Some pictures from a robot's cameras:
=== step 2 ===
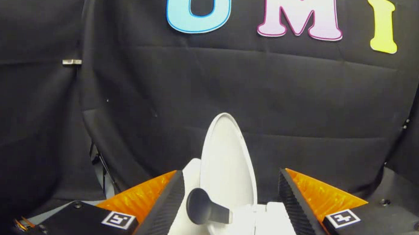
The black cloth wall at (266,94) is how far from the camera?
~77.8 cm
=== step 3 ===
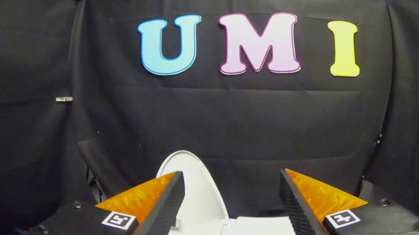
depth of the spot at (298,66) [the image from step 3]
~79.1 cm
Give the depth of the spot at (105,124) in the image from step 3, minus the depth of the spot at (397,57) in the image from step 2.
48.0 cm
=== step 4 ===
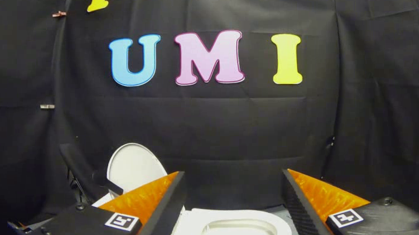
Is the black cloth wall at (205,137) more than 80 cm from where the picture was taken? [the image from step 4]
yes
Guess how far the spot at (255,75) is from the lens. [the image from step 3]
~83.8 cm
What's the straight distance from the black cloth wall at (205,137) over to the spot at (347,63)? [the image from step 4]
~92.6 cm
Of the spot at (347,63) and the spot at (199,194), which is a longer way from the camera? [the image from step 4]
the spot at (199,194)
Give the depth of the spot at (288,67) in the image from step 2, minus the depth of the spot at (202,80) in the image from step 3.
-16.5 cm
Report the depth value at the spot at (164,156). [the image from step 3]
~101.6 cm
